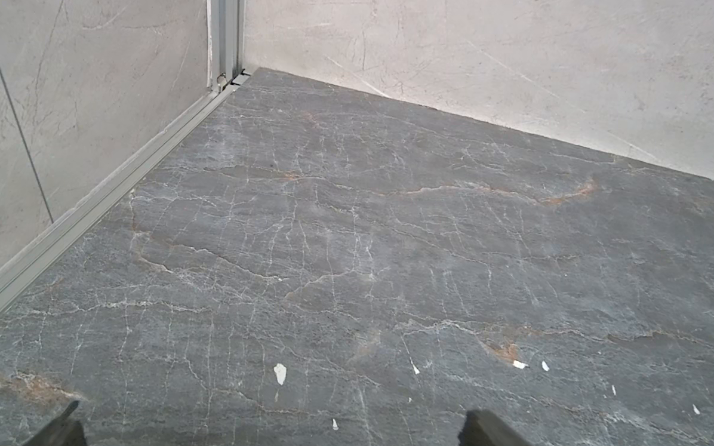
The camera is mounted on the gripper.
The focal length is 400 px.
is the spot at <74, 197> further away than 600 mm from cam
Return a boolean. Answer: false
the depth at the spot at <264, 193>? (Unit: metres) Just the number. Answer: 0.299
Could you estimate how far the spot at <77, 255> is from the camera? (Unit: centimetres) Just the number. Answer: 22.0
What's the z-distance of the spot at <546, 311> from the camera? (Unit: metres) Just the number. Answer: 0.275
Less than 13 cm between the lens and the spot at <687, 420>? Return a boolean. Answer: false
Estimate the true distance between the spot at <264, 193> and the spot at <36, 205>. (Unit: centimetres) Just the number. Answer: 17.8
